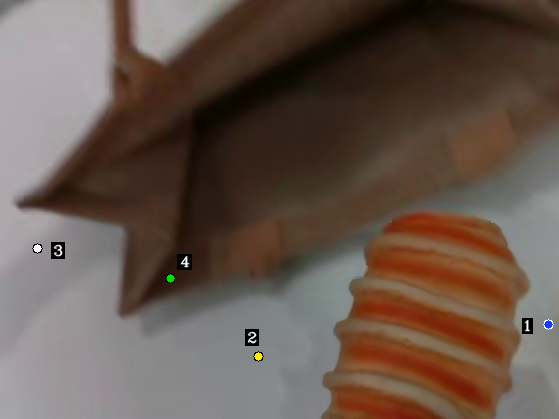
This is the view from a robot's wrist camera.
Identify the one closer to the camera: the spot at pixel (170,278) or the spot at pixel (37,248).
The spot at pixel (170,278).
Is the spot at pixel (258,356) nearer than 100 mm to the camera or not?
No.
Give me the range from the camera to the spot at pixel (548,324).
About 301 mm.
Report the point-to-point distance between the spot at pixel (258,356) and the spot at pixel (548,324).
About 172 mm.
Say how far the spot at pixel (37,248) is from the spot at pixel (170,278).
About 153 mm.
